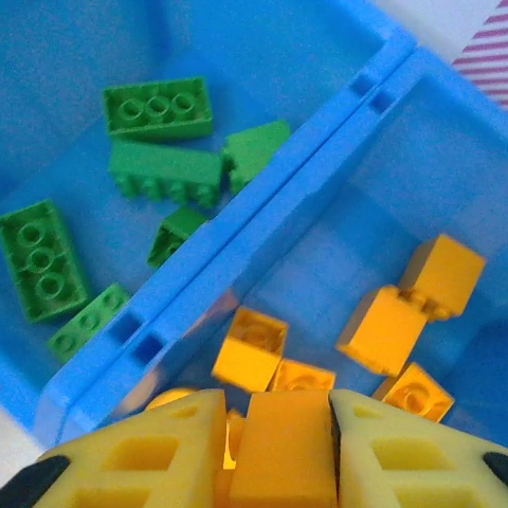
Operator: With y measured upward from the image's bottom edge, is the y of the block at pixel (46,272) greater than the y of the orange lego at pixel (413,392)?
[a] yes
[b] no
Robot: a
Operator: Which side of the frame should the arm head for if it wants to touch the orange lego at pixel (413,392): right or left?
[a] left
[b] right
Robot: b
Operator: Does the block at pixel (46,272) come after or before the image centre in a right-to-left scan?
[a] before
[b] after
Robot: b
Operator: Rotating the picture 90 degrees counterclockwise, which would sit farther left, the orange lego at pixel (413,392) or the block at pixel (46,272)?
[a] the block
[b] the orange lego
Robot: a
Operator: To put the block at pixel (46,272) on the opposite side of the orange lego at pixel (413,392) in the camera's view, should it be moved right or left?
[a] right
[b] left
Robot: a
